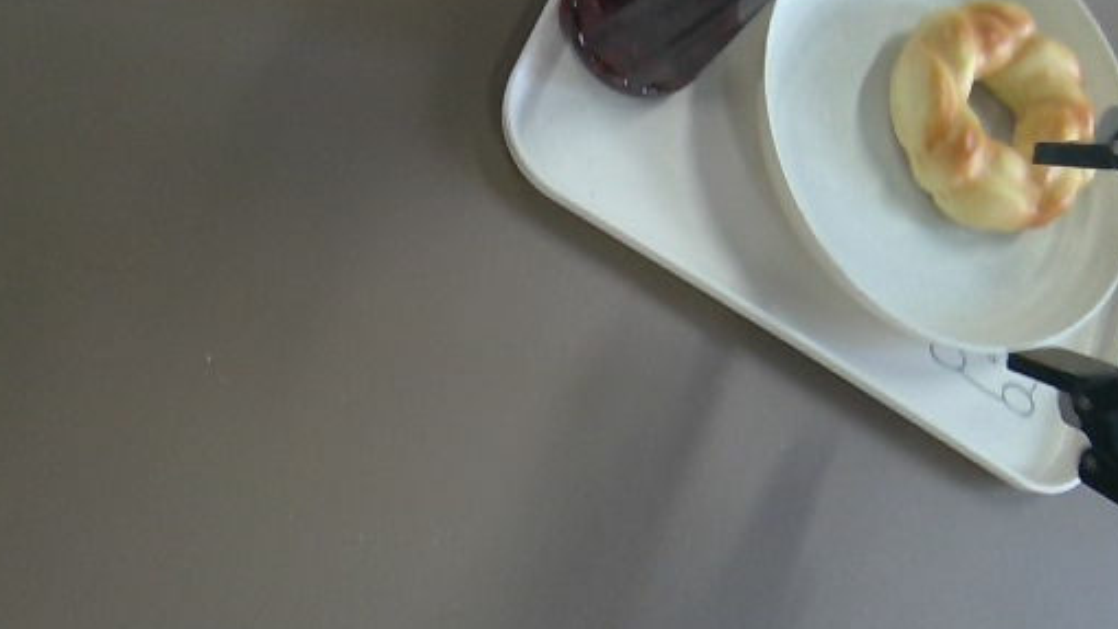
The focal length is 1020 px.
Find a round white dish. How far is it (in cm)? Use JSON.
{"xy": [970, 290], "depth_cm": 44.7}
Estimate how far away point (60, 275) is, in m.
0.335
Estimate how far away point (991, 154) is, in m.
0.428
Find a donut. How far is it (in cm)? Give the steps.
Pixel: (983, 180)
Endpoints: (960, 7), (1026, 228)
Apparent size = √((1026 − 960)² + (228 − 7)²) = 231 px
Actual size ≈ 9.9 cm
Depth = focal length × actual size ÷ apparent size = 1020 × 9.9 ÷ 231 = 43.7 cm
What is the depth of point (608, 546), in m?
0.379
